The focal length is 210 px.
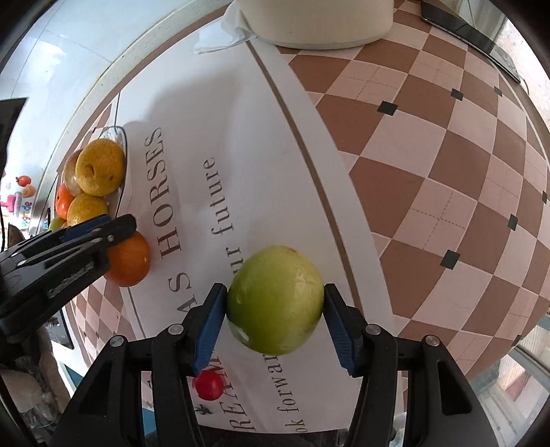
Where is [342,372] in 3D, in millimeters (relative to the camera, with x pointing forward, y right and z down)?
(131, 52, 106)

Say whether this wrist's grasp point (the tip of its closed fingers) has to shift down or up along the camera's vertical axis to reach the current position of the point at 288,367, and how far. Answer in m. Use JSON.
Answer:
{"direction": "down", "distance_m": 0.069}

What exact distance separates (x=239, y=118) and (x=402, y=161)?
0.133 meters

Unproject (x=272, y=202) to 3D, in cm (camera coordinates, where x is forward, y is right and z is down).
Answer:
(14.9, -0.1, -2.2)

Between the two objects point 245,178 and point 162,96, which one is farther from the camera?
point 162,96

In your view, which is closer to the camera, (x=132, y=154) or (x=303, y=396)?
(x=303, y=396)

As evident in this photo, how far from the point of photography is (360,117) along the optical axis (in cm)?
13.1

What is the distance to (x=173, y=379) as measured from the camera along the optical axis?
0.048m

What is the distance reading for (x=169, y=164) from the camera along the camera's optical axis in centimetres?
18.0

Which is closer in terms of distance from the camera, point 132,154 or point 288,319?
point 288,319

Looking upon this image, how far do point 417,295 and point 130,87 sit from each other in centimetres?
44.9

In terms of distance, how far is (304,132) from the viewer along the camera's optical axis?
5.64 inches

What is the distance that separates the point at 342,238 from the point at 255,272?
65mm

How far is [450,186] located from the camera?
11.0 centimetres

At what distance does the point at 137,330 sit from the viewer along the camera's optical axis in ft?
0.642

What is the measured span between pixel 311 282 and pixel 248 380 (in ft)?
0.405

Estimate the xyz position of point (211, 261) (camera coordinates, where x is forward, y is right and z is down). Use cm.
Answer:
(16.3, -4.9, 2.2)

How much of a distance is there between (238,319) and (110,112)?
388 mm

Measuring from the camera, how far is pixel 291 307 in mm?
94

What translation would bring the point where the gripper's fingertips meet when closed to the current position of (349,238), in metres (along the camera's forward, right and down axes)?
(0.004, 0.048, -0.033)

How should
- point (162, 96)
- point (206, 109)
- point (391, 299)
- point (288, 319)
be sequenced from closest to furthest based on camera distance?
point (288, 319) → point (391, 299) → point (206, 109) → point (162, 96)

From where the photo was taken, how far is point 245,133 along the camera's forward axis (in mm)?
157

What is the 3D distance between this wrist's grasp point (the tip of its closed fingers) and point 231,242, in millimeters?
53

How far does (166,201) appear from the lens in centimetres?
17.9

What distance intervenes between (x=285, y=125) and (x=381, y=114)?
0.075 meters

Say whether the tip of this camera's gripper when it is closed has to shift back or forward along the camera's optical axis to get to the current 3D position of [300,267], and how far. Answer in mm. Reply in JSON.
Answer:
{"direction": "back", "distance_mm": 28}

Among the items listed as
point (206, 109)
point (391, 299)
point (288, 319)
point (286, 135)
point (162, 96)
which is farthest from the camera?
point (162, 96)
